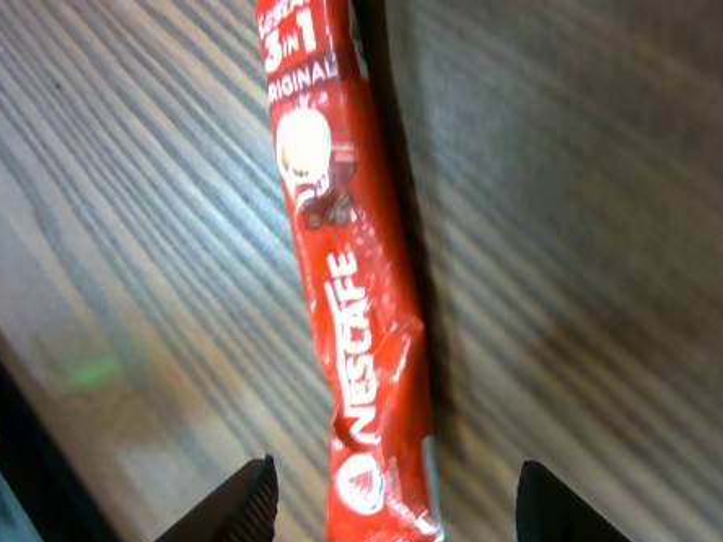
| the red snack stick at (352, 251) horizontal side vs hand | left |
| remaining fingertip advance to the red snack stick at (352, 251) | 4.5 centimeters |
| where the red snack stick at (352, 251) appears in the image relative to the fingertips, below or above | above |
